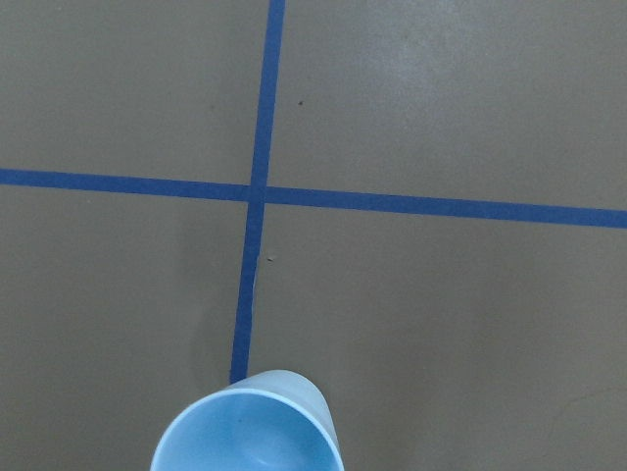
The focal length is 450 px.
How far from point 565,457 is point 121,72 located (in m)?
0.315

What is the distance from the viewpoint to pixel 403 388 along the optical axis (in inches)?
9.30

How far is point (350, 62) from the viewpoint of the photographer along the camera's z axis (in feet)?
0.812

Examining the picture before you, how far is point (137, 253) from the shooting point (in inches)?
9.78

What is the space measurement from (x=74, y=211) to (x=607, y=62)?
0.987ft

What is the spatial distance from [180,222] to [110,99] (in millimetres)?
81

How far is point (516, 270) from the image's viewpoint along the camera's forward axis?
0.776ft

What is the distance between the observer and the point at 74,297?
249 mm

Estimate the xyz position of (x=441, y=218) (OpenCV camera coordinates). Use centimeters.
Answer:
(6.8, -0.8, 24.0)

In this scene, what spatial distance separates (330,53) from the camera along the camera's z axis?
0.815 feet

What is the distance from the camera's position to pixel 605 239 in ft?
0.771

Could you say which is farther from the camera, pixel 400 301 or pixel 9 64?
pixel 9 64

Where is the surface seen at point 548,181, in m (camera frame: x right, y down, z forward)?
(0.124, -0.028, 0.238)

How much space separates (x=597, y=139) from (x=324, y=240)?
0.153m

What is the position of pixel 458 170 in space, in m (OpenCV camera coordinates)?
(0.077, -0.034, 0.241)

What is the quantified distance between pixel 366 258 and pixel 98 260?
14.7 cm

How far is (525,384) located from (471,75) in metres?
0.165

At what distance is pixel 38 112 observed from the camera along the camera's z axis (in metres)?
0.256

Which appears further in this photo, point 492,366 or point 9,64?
point 9,64

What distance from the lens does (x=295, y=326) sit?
0.791 ft
